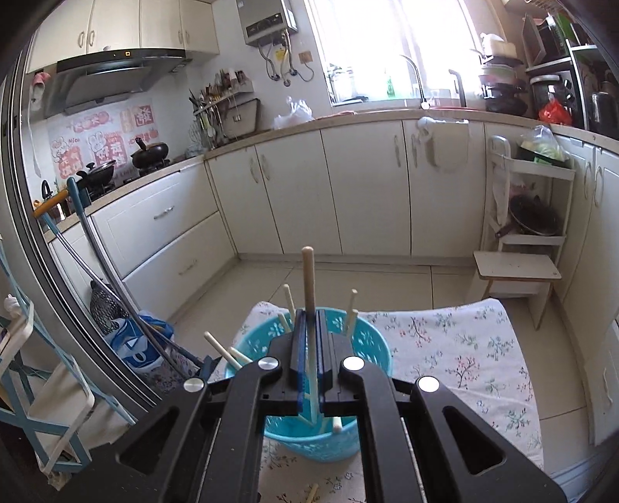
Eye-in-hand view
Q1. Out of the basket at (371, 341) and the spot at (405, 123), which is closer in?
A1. The basket at (371, 341).

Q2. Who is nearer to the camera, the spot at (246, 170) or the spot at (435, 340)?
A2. The spot at (435, 340).

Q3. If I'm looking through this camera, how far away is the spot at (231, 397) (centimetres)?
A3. Approx. 5.9 cm.

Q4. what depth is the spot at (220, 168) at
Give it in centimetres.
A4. Approx. 129.8 cm.

